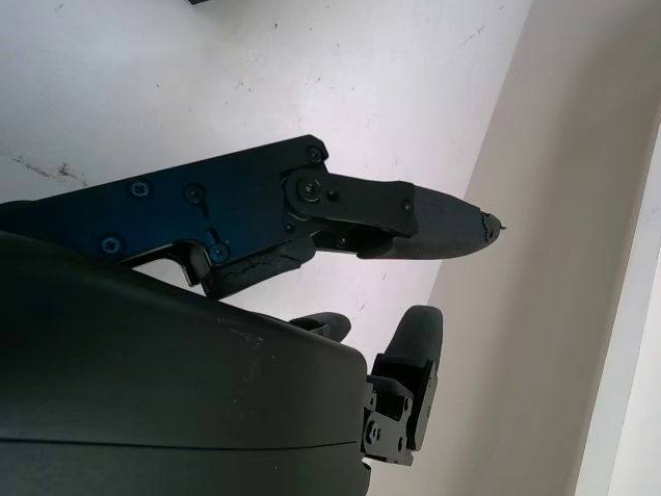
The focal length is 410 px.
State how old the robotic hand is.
Can't tell from the photo

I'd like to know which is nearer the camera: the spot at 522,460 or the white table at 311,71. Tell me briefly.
The white table at 311,71 is closest.

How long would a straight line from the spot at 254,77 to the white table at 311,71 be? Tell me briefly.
That's roughly 5.5 cm.

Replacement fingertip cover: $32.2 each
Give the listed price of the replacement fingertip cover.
$32.2 each

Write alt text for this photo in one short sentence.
Black mechanical fingers extend over a scuffed white surface.

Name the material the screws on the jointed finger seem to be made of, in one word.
Metal

